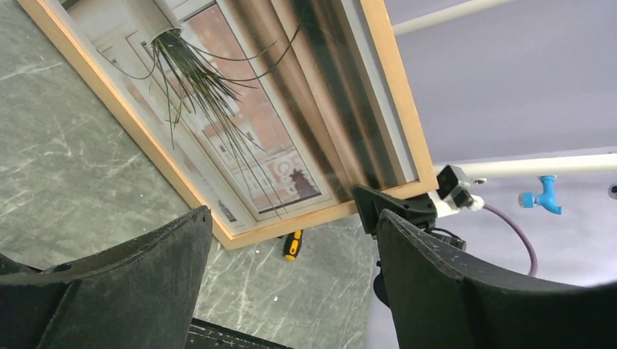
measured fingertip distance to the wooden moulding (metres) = 0.365
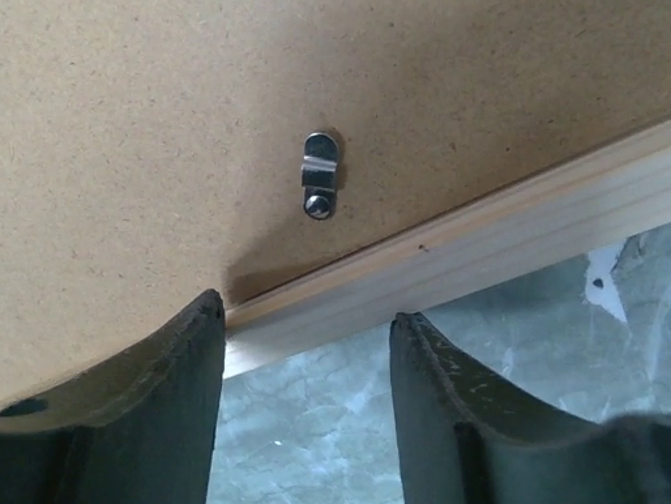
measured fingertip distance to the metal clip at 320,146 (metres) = 0.046
